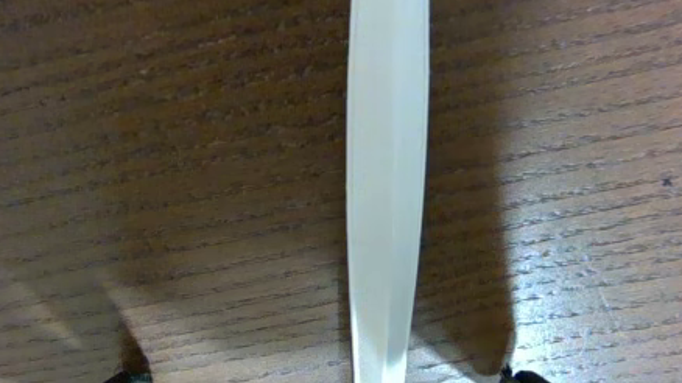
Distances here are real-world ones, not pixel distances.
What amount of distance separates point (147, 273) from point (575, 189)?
0.233ft

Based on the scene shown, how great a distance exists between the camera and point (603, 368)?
99 mm

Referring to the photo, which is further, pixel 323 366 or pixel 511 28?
pixel 323 366

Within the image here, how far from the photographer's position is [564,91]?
0.075 metres

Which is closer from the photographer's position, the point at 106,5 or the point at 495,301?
the point at 106,5

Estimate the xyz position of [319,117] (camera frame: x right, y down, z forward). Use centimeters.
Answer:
(-0.3, -1.1, 7.4)

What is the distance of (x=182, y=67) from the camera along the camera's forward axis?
0.069 meters

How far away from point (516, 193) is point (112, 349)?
0.075 meters

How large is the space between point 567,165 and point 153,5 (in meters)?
0.065

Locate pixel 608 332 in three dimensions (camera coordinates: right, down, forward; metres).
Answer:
(0.050, 0.027, 0.095)

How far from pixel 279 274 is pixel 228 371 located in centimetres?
2.4

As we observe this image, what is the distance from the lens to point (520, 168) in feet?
0.262

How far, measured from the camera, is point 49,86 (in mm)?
68

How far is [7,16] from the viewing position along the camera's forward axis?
0.211 feet

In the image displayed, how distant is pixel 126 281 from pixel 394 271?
1.77 inches

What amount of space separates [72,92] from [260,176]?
0.029 m

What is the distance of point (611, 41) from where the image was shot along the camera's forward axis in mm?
73

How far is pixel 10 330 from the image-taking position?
0.085m

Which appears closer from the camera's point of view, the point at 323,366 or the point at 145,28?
the point at 145,28

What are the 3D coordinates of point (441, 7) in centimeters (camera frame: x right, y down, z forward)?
(1.3, -2.4, 6.9)

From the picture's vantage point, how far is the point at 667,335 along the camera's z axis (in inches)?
3.81
